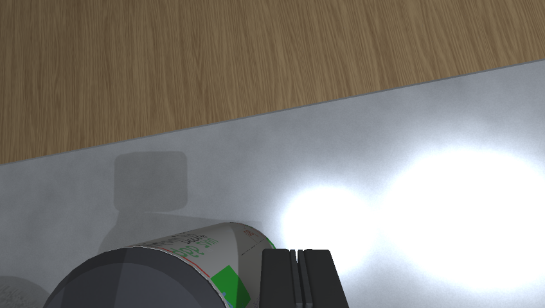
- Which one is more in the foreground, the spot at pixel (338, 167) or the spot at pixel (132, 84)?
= spot at pixel (338, 167)
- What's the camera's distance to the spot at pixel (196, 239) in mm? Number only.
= 118
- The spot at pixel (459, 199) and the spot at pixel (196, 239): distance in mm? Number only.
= 158
